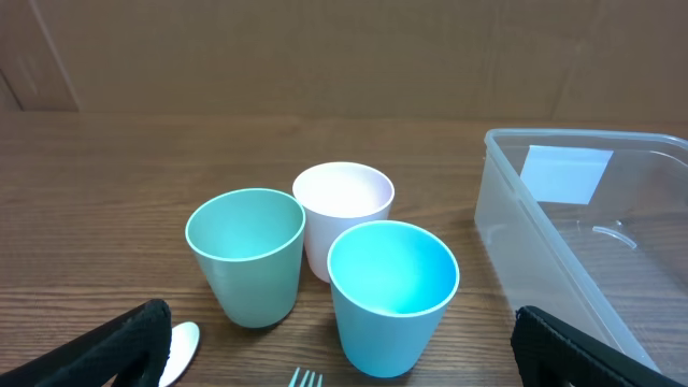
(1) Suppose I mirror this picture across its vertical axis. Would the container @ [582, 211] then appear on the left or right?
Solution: Left.
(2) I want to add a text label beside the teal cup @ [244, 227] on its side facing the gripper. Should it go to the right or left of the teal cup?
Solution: Right.
